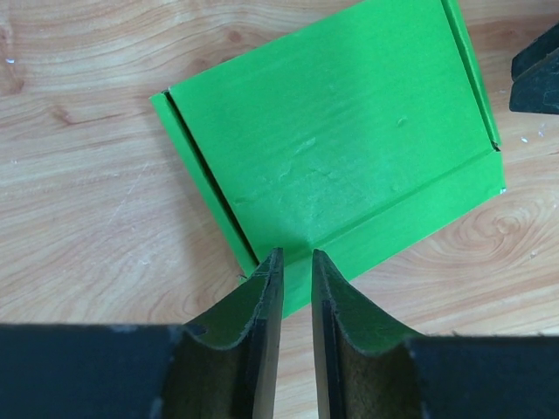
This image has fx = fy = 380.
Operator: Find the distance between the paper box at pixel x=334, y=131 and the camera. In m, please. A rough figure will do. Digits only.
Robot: 0.15
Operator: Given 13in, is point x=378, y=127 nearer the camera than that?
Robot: yes
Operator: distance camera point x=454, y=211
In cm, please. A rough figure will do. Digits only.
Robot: 17
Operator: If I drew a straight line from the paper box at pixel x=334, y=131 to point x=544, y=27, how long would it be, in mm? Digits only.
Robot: 140
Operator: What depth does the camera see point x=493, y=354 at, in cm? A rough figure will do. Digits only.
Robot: 3
